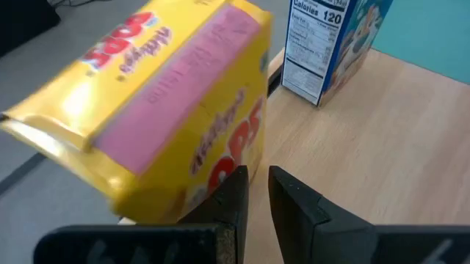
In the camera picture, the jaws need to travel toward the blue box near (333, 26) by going up.
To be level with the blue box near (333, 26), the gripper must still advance 2 inches.
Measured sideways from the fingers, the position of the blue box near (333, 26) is 2 inches right.
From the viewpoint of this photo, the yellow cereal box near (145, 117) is 2 inches away.
